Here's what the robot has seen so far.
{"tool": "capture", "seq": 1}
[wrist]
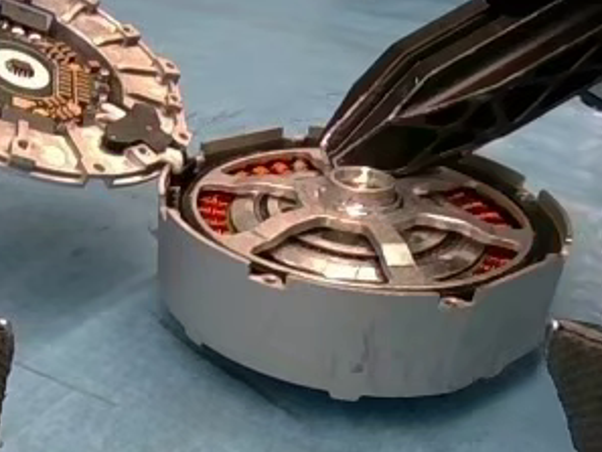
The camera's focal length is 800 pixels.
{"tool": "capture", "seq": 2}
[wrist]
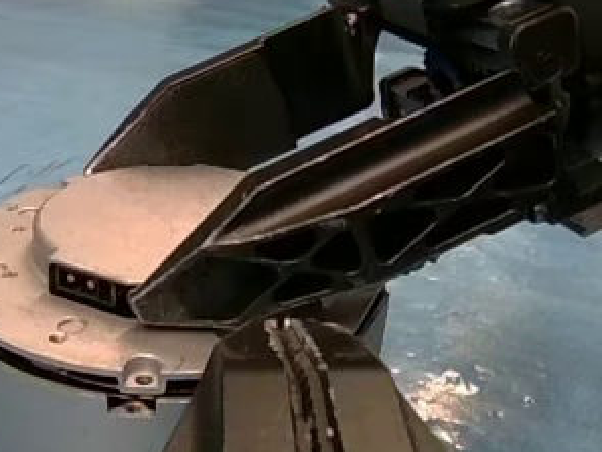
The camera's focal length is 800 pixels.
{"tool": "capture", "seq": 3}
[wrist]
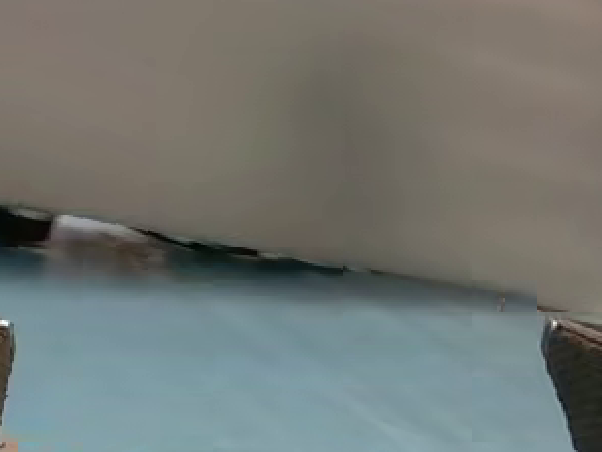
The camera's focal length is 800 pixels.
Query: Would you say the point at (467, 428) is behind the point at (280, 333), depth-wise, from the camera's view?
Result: No
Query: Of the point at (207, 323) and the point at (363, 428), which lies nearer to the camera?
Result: The point at (363, 428)
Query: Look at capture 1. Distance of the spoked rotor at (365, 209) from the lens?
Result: 0.184 meters
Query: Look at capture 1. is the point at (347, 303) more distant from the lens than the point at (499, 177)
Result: No
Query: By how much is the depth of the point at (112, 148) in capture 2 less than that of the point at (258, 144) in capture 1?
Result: 0.039 meters
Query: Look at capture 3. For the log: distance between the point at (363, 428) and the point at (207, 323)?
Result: 0.133 meters
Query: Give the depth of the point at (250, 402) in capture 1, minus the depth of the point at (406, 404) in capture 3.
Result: -0.280 meters
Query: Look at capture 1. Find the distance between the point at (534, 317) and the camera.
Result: 0.175 meters
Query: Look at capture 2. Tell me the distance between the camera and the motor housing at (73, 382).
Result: 0.128 meters
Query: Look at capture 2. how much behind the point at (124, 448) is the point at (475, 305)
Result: 0.115 meters
